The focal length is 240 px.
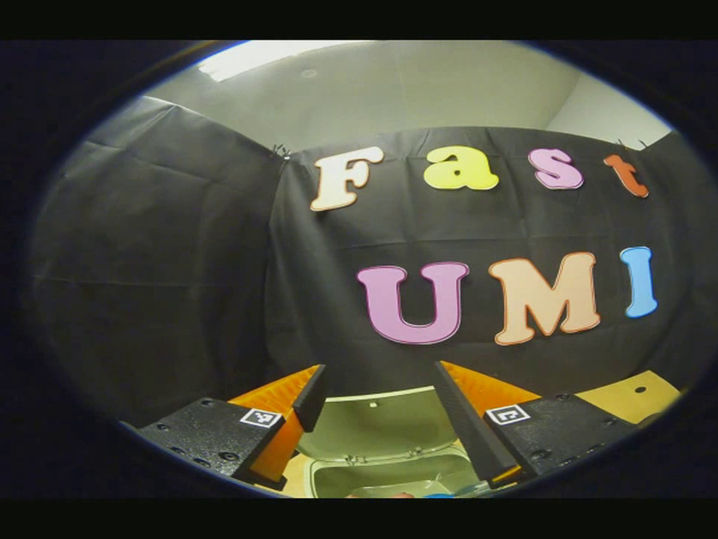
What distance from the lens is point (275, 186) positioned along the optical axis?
0.911m

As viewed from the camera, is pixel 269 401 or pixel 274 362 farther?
pixel 274 362

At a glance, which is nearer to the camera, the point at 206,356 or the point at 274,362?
the point at 206,356

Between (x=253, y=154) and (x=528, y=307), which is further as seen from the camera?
(x=253, y=154)

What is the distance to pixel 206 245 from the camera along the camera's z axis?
0.607 m

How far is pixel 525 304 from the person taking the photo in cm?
50.7

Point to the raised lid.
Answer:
(382,427)

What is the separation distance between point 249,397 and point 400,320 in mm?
575

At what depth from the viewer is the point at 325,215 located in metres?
0.830

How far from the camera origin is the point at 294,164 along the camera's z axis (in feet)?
3.168

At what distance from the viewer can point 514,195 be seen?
0.607 meters

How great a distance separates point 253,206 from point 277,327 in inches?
19.86

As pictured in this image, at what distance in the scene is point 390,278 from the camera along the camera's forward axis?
0.673 meters

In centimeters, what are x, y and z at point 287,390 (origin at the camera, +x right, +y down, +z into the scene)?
(-3.9, 7.2, 10.6)

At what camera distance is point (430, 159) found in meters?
0.809

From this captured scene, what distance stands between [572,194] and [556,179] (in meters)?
0.087

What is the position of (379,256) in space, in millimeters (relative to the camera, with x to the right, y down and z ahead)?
(62, -45, 710)

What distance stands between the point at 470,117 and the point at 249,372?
2.402 m
